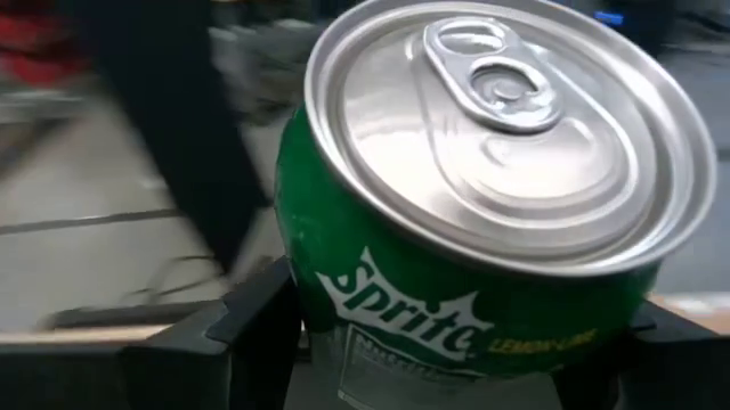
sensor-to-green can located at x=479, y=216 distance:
56 mm.
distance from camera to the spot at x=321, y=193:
61 mm.
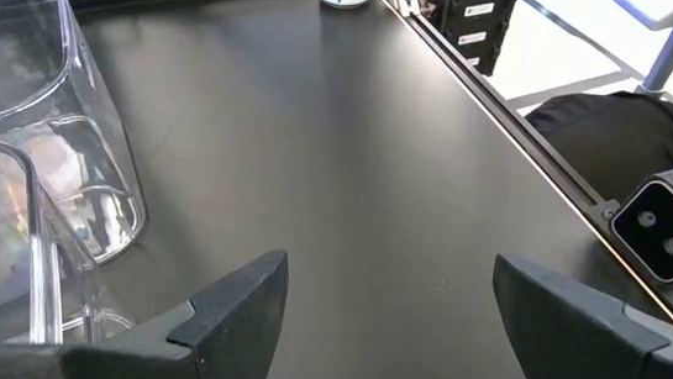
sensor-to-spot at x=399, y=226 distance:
244 mm.
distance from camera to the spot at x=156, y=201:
261 mm.
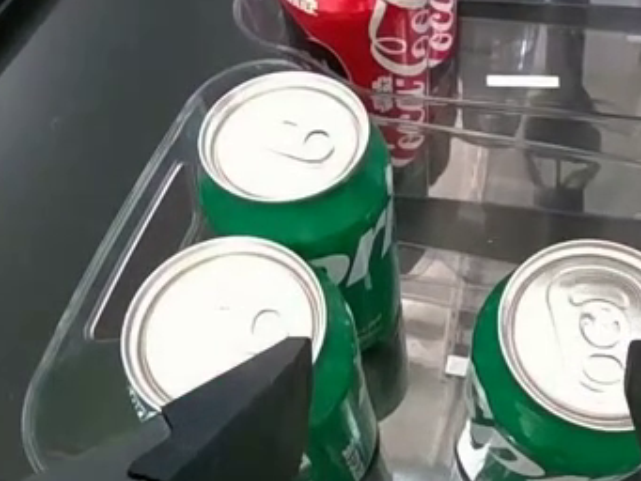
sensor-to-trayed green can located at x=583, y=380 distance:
140 mm.
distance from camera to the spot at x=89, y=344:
321 mm.
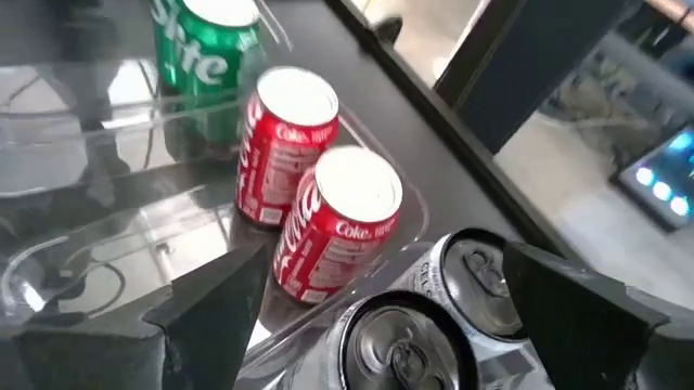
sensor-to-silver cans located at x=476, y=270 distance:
161 mm.
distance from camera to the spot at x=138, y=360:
51 mm.
